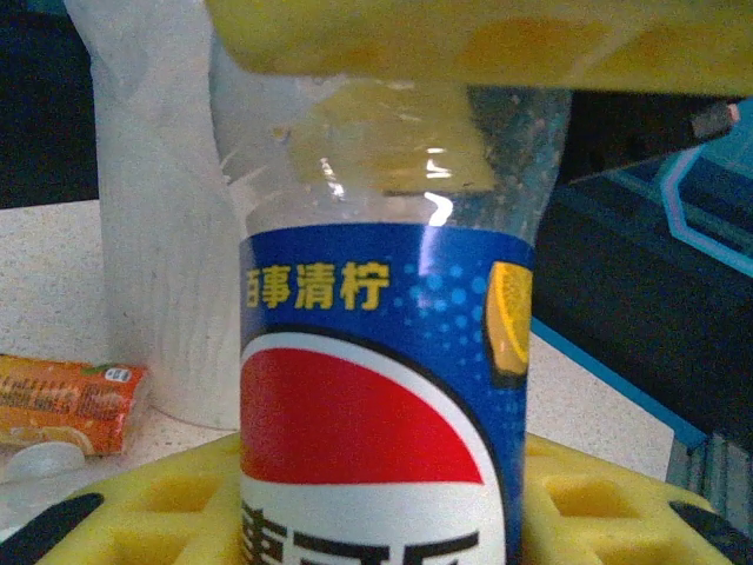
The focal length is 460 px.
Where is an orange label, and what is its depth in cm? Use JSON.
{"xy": [65, 400], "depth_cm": 28.5}
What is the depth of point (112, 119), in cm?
25.1
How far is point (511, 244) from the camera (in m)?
0.056
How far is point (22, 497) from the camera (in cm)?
24.8
